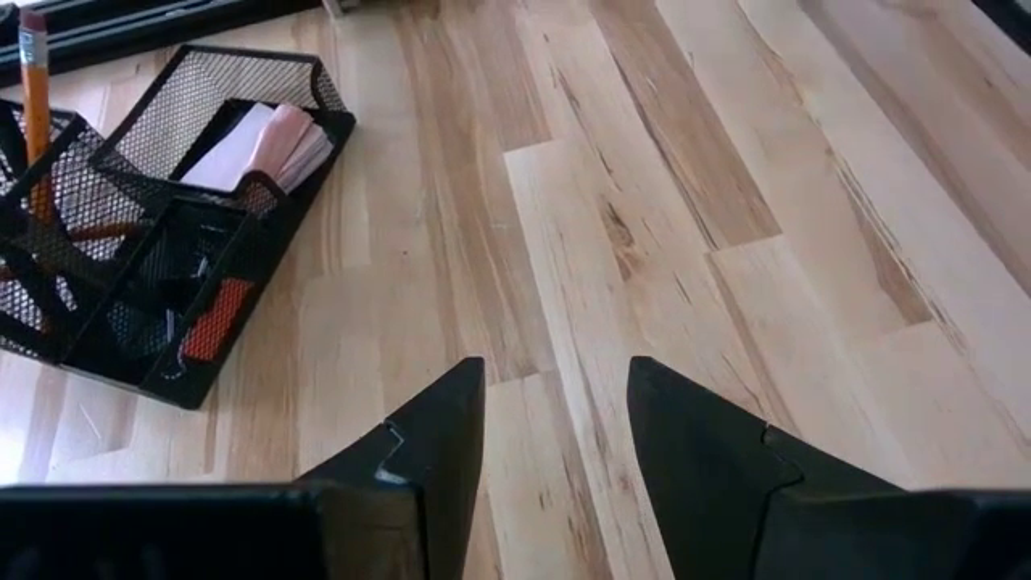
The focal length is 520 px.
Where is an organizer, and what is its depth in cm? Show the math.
Pixel: (131, 311)
Endpoints: (65, 366), (240, 50)
Apparent size = sqrt((240 - 65)^2 + (366 - 50)^2) = 361 px
Actual size: about 21.0 cm
Distance from the camera = focal length * actual size / apparent size = 520 * 21.0 / 361 = 30.2 cm
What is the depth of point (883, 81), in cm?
31.0
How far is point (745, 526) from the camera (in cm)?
6.3
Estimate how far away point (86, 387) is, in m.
0.28
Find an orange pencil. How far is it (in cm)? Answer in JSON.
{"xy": [37, 99], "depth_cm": 21.4}
